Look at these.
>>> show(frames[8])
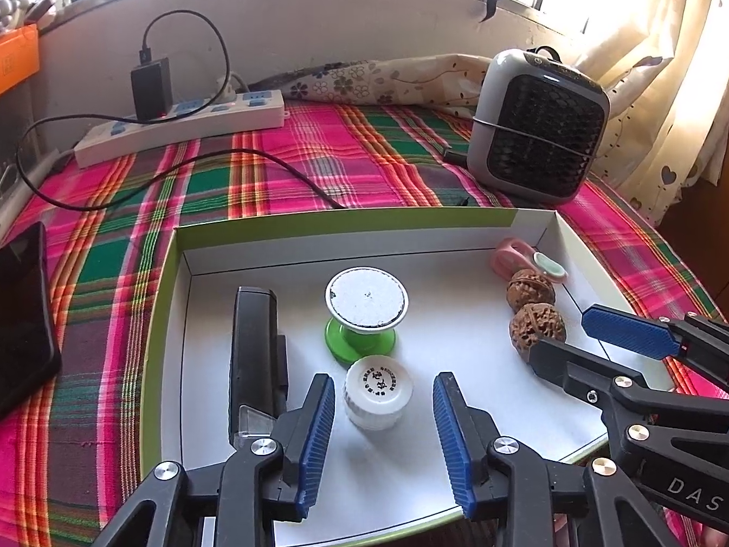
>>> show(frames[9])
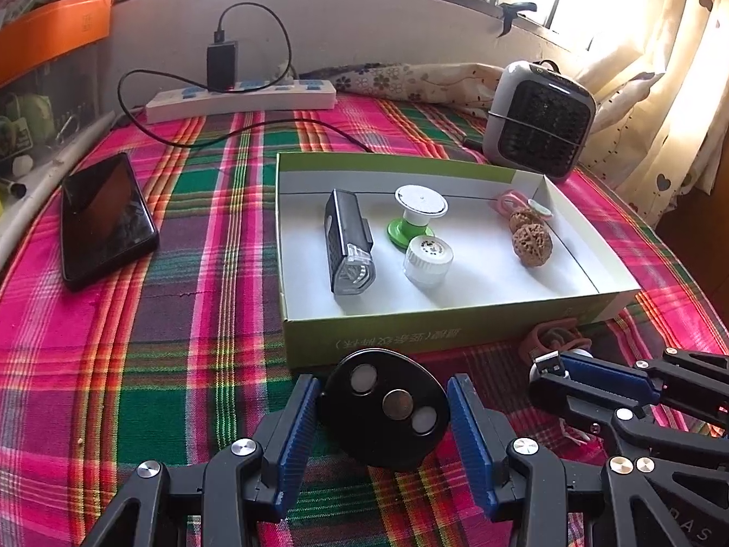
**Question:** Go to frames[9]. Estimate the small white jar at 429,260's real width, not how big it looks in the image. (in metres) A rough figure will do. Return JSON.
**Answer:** {"estimate_m": 0.03}

